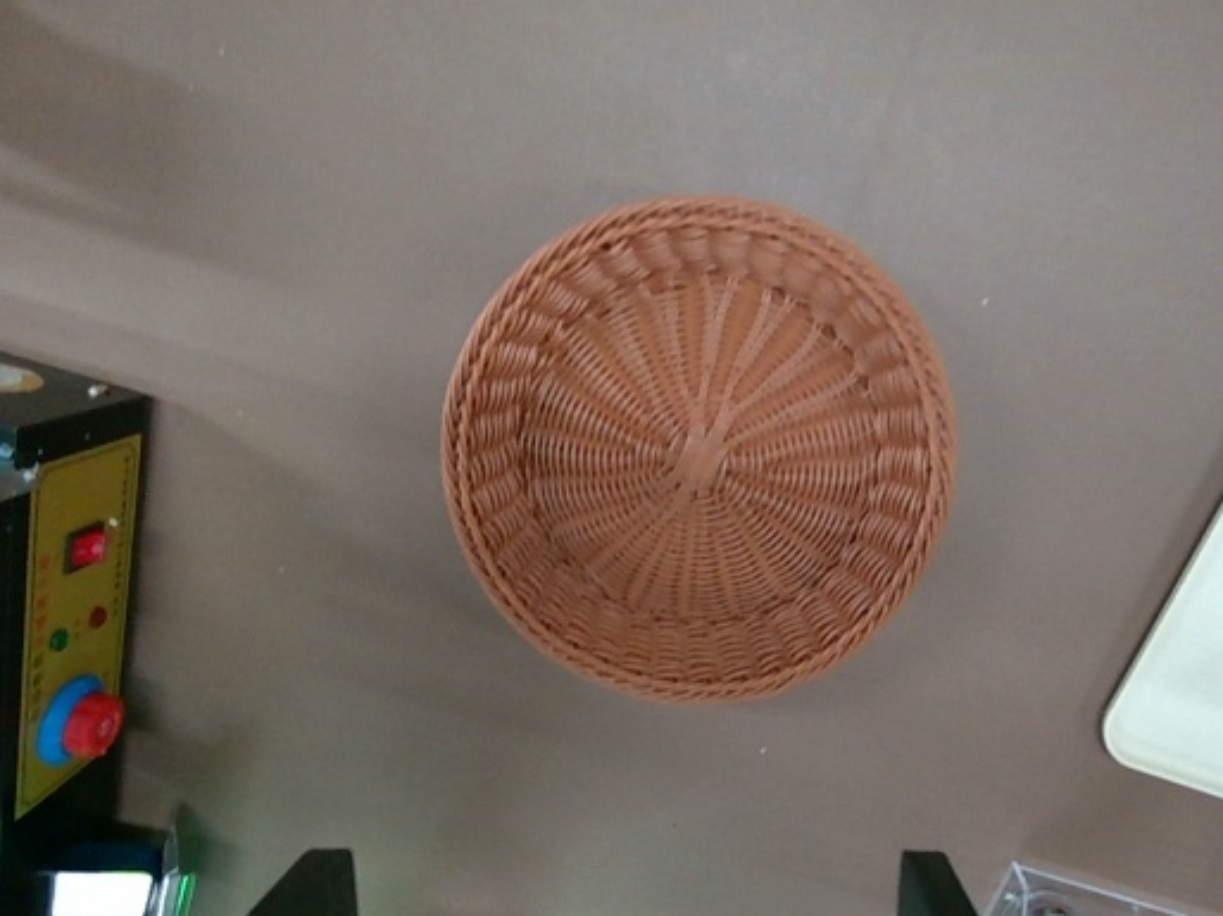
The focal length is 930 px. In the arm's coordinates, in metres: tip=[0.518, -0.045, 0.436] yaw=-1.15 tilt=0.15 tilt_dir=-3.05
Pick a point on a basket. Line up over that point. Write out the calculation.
Basket: at (698, 450)
Where the gripper would land: (711, 446)
Error right in the picture ≈ -0.008 m
Error up in the picture ≈ -0.002 m
Picture right, in the arm's axes = (cos(yaw), sin(yaw)) = (cos(-1.15), sin(-1.15)) = (0.408, -0.913)
Picture up, in the arm's axes = (-sin(yaw), cos(yaw)) = (0.913, 0.408)
Move = error right * picture right + error up * picture up = -0.008 * (0.408, -0.913) + (-0.002) * (0.913, 0.408) = (-0.005, 0.006) m
Goal = tip + move = (0.518, -0.045) + (-0.005, 0.006) = (0.513, -0.039) m
Length of the move = sqrt((-0.005)^2 + 0.006^2) = 0.008 m
Lined up to begin with (within 0.02 m)? 0.008 < 0.02, so yes
